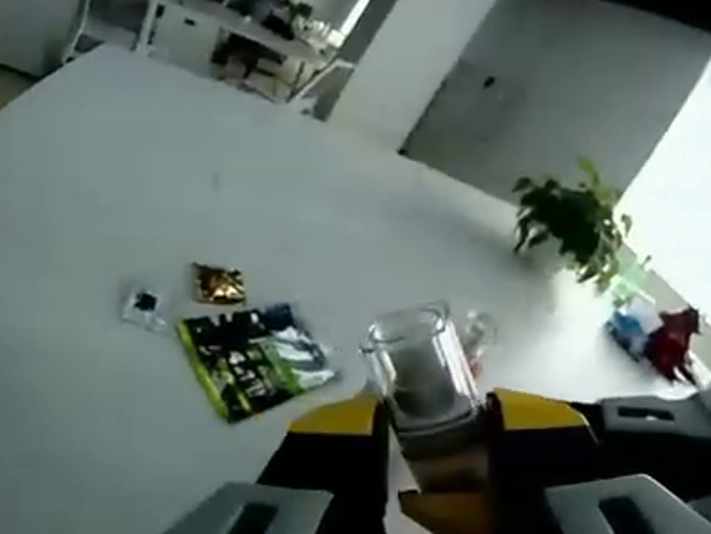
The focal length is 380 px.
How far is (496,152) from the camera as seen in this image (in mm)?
2992

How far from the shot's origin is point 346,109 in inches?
113.06

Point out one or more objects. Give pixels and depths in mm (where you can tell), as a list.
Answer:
- green packet (250, 361): 375 mm
- potted plant (570, 219): 903 mm
- white bench (29, 256)

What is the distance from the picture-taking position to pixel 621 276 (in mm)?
1381

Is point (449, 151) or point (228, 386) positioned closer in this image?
point (228, 386)

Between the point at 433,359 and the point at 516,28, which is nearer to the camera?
the point at 433,359

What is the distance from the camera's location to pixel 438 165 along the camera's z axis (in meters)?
3.531

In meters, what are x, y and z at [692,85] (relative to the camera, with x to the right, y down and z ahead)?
(2.207, -1.176, 1.608)

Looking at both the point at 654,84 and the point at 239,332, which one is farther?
the point at 654,84

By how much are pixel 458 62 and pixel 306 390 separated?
3.866 meters

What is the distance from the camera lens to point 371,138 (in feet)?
10.219

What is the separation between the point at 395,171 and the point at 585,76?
2.316 metres

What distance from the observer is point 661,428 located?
10.8 centimetres

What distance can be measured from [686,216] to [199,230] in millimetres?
2540

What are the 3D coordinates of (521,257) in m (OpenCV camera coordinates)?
(0.490, -0.020, 1.065)

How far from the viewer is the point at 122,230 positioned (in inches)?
16.23

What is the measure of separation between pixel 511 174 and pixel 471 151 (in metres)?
0.515

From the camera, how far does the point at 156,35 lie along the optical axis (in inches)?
69.37
